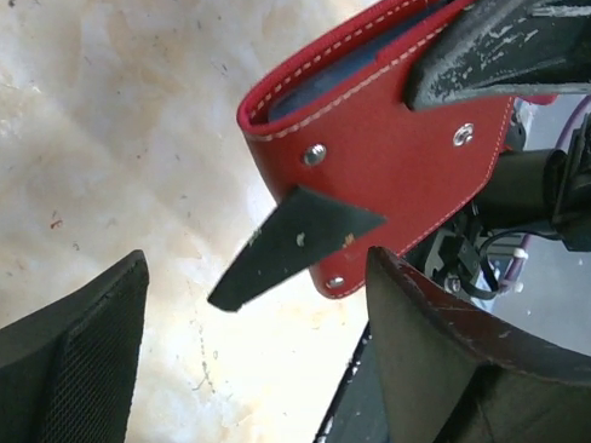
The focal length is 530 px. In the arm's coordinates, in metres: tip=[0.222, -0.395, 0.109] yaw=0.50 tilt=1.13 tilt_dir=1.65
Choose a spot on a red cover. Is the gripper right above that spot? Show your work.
Red cover: pixel (396, 168)
Where the gripper would land: (260, 260)
Gap right in the image ≈ 0.033 m
Gap up in the image ≈ 0.027 m
Image right, in the arm's axes = (cos(yaw), sin(yaw)) = (cos(0.50), sin(0.50)) = (0.878, 0.479)
Image up, in the arm's axes = (-sin(yaw), cos(yaw)) = (-0.479, 0.878)
Move = gap right × image right + gap up × image up = 0.033 × (0.878, 0.479) + 0.027 × (-0.479, 0.878) = (0.016, 0.040) m
Goal = tip + move = (0.222, -0.395) + (0.016, 0.040) = (0.238, -0.355) m
Distance to move = √(0.016² + 0.040²) = 0.043 m
Lined up (within 0.02 m)? 0.043 ≥ 0.02, so no
